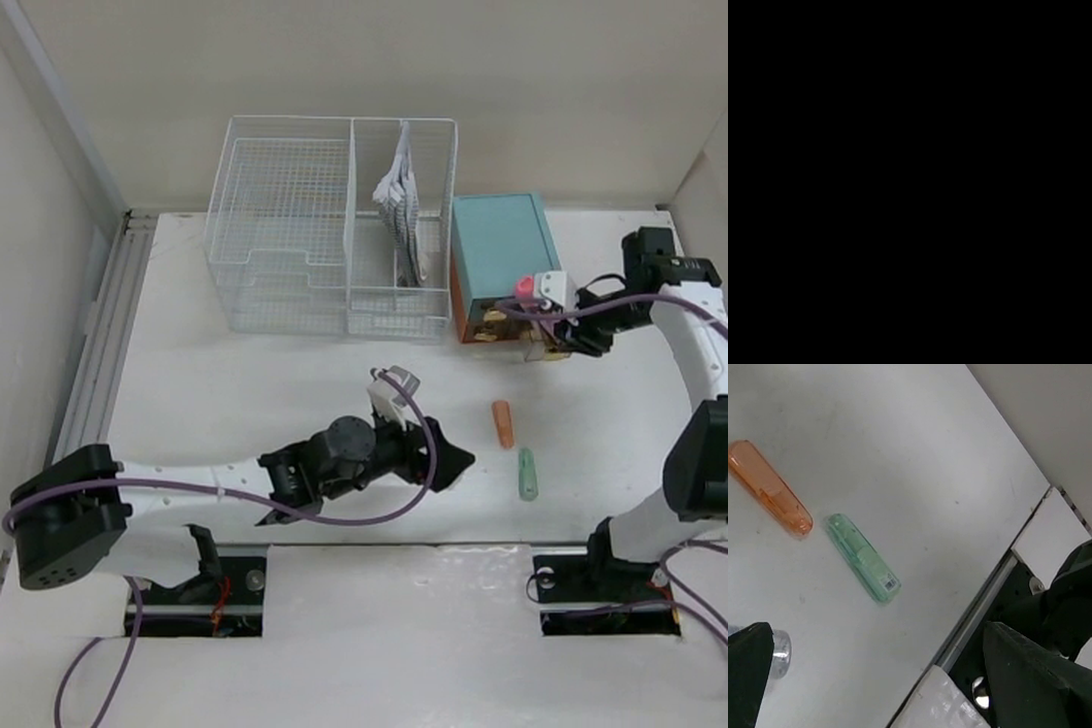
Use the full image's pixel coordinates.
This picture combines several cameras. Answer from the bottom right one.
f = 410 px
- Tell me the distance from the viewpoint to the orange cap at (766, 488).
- The orange cap at (766, 488) is at a depth of 30.5 cm.
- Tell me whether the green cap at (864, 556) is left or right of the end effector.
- Relative to the gripper, the green cap at (864, 556) is on the left.
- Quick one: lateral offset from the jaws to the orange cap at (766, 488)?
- I need to move sideways to line up with the orange cap at (766, 488), and the move is 8.8 cm left.
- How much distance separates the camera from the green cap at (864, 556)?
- From the viewpoint of this photo, the green cap at (864, 556) is 34.0 cm away.
